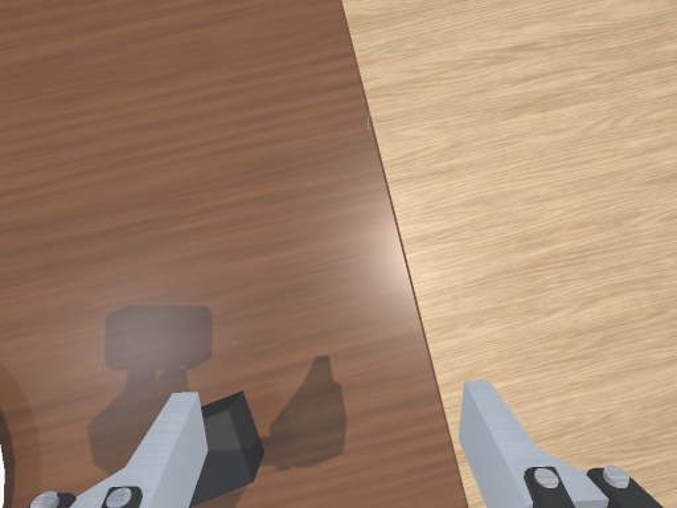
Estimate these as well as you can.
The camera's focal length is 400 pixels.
At what distance from the camera does pixel (x=451, y=504) appear? A rough figure will do.
26 centimetres
Work out how far the block at (x=228, y=449) is from the camera's viewpoint. A rough figure will do.
22 centimetres
If the hand keeps moving straight where it points, how far until the fingertips are level with pixel (x=69, y=254)? A rough figure will do.
16 centimetres
